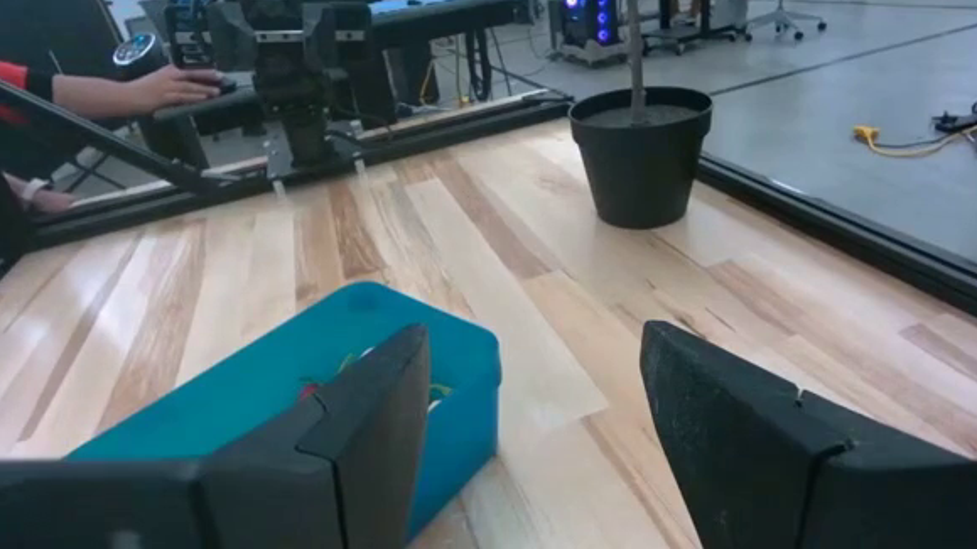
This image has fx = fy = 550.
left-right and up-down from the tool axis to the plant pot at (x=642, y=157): 119 mm right; 35 mm down
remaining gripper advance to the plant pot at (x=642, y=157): 357 mm
